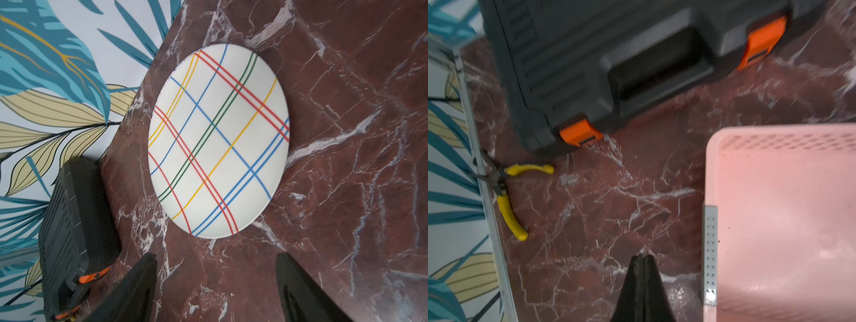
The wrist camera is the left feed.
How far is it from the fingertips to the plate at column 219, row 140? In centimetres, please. about 18.2 centimeters
